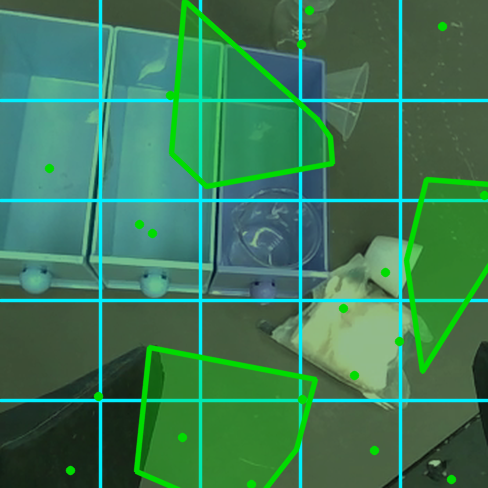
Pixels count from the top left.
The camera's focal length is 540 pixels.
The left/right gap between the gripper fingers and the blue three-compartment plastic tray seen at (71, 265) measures 148 millimeters left.
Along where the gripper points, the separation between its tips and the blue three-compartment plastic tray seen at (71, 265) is 139 millimeters.
